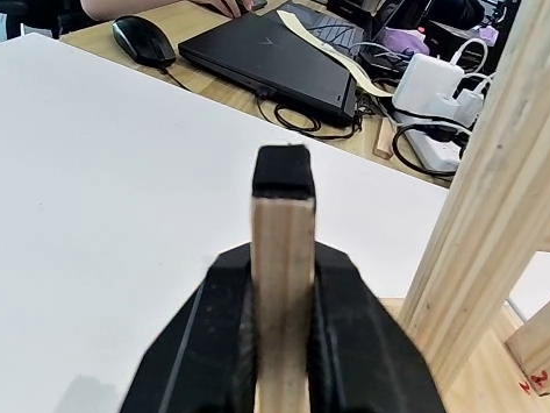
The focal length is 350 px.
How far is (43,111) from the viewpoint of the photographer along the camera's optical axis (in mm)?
344

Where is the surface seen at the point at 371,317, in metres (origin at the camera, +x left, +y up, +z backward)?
(-0.018, -0.020, -0.062)

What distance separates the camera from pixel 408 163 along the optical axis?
509mm

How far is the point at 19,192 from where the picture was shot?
25.8cm

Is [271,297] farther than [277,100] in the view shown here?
No

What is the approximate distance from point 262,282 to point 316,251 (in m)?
0.016

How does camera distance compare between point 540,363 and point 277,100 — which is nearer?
point 540,363

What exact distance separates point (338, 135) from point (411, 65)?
0.518 feet

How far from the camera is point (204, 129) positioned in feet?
1.335

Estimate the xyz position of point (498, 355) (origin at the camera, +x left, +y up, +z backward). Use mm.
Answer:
(-152, -101, -227)

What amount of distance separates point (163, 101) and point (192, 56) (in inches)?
6.10

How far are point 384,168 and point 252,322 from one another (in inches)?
16.99

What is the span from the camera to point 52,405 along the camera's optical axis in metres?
0.162

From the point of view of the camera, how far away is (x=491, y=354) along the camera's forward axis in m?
0.228

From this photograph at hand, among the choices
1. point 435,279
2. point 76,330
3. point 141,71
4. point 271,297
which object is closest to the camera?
point 271,297

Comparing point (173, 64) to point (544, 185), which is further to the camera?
point (173, 64)

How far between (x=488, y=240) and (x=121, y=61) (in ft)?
1.662

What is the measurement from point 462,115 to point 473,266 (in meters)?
0.467

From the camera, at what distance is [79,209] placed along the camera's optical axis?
0.261 m

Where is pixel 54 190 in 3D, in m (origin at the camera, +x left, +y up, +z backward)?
(0.164, 0.011, -0.270)

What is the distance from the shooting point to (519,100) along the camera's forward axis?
0.111 metres

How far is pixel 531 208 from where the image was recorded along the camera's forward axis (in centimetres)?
11.9

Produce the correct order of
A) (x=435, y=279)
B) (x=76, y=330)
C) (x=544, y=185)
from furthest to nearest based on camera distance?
(x=76, y=330)
(x=435, y=279)
(x=544, y=185)
